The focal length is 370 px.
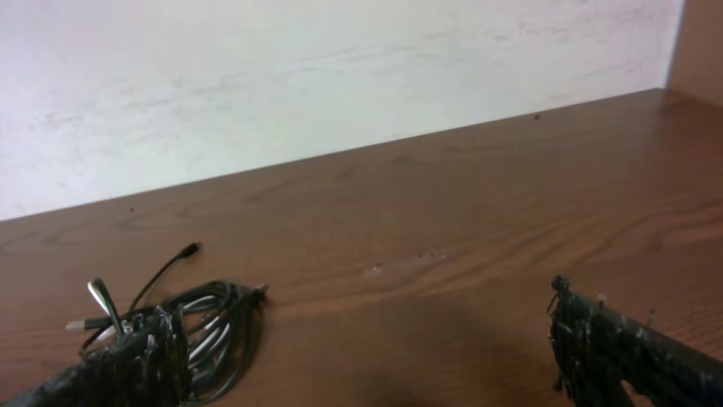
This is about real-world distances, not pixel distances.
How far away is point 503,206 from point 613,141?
0.221m

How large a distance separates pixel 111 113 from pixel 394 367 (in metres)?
0.561

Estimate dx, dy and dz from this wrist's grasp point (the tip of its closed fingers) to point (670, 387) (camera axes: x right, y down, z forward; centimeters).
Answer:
(4.9, -0.6, -3.8)

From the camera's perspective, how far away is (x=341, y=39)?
537 millimetres

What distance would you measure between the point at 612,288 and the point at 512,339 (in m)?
0.099

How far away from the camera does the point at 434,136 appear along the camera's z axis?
2.006 feet

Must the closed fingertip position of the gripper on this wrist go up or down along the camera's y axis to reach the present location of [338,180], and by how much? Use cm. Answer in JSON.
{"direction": "up", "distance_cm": 6.6}

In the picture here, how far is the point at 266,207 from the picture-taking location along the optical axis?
50.5 cm

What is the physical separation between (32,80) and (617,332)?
0.723 meters

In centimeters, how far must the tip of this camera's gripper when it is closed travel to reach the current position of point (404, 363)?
19.7

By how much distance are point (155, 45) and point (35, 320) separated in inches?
14.85

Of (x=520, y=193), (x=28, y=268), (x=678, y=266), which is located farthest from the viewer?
(x=28, y=268)

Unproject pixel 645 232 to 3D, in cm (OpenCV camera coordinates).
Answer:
(26.9, 2.9, 34.0)

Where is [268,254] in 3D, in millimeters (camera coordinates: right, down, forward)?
(-101, 60, 412)

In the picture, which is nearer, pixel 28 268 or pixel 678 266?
pixel 678 266

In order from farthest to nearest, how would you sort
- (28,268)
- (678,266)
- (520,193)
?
(28,268) → (520,193) → (678,266)

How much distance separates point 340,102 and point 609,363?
0.552m

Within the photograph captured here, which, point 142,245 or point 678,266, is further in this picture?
point 142,245

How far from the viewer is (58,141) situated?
57.0 cm

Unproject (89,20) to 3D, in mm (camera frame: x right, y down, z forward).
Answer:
(-369, -248, 498)

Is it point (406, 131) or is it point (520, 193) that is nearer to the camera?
point (520, 193)

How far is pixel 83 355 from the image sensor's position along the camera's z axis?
32.4 centimetres

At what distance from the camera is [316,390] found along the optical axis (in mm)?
263

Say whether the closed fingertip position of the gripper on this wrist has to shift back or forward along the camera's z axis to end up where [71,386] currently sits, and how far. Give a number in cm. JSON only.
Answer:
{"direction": "back", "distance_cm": 3.2}

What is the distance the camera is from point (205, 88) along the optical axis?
553mm

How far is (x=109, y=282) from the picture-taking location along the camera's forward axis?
419mm

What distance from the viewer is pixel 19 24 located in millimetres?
494
